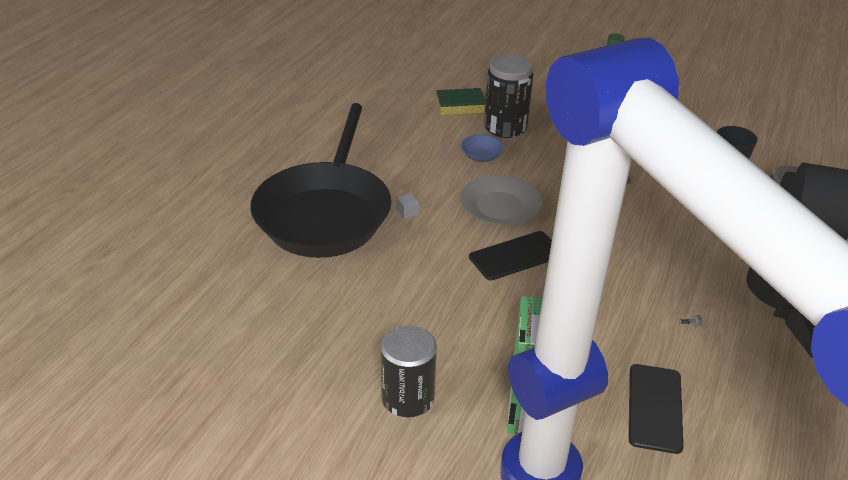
* **camera depth of the pan at (322,203):** 1.55 meters
* **extra camera distance the sponge at (460,101) compared to the can at (408,371):** 0.67 meters
* **distance the phone at (512,255) to the surface at (363,178):** 0.31 meters
* **farther from viewpoint the surface at (598,287) vs the surface at (363,178):** The surface at (363,178)
* **camera range to the phone at (512,255):** 1.45 meters
* **the surface at (295,140) distance to camera:** 1.72 meters
